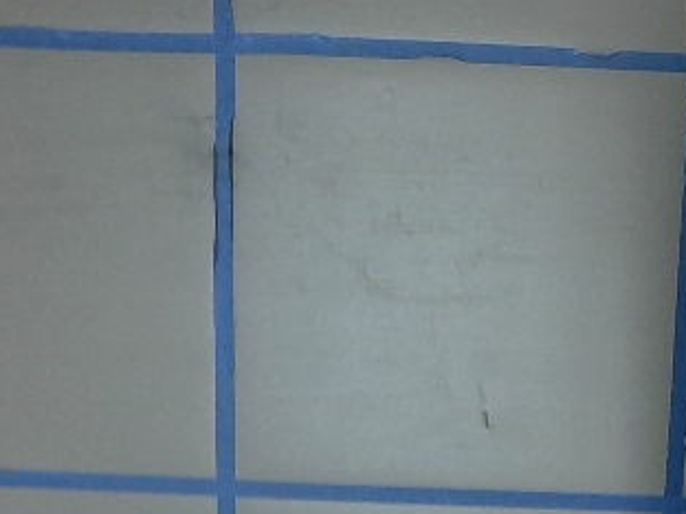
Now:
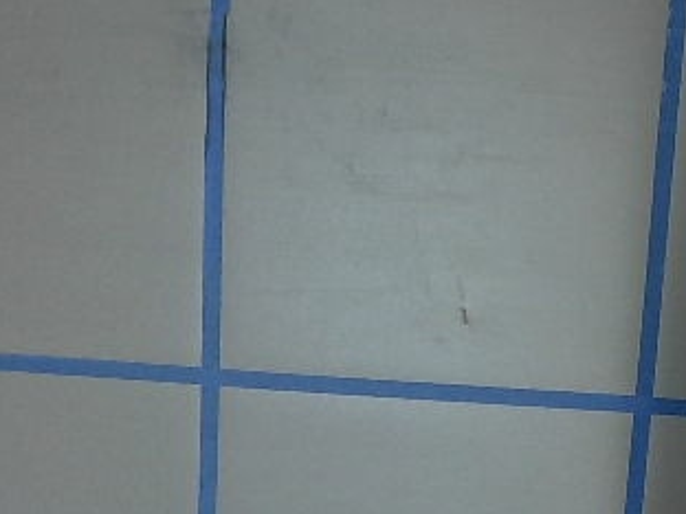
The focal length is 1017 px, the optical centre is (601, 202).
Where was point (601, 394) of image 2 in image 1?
[629, 495]
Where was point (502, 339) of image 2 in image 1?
[525, 442]
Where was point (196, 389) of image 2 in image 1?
[212, 502]
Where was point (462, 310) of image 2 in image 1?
[483, 415]
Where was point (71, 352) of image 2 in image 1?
[82, 468]
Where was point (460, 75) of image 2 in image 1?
[475, 176]
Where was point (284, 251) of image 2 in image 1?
[298, 359]
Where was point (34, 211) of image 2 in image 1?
[40, 326]
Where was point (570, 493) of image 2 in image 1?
out of view
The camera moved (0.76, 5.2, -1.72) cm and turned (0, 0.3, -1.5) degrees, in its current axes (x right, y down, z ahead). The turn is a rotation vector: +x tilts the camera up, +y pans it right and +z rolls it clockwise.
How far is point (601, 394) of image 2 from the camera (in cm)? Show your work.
In image 1: (629, 495)
Lens distortion: small
Corrected for the turn = (629, 495) rotated by (0, -0.3, 1.5) degrees = (616, 496)
Shift in y = 496 - 394 = 102 px
Pixels from centre = 496 - 202 = 294 px
Depth = (focal length * move down - pixels from centre * move ahead) / shift = (1017 * 5.2 - 294 * (-1.72)) / 102 = (5288.4 - (-505.68)) / 102 = 5794.08 / 102 = 56.8 cm
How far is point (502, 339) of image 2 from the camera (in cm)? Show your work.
In image 1: (525, 442)
Lens distortion: small
Corrected for the turn = (525, 442) rotated by (0, -0.3, 1.5) degrees = (513, 440)
Shift in y = 440 - 339 = 101 px
Pixels from centre = 440 - 202 = 238 px
Depth = (focal length * move down - pixels from centre * move ahead) / shift = (1017 * 5.2 - 238 * (-1.72)) / 101 = (5288.4 - (-409.36)) / 101 = 5697.76 / 101 = 56.4 cm
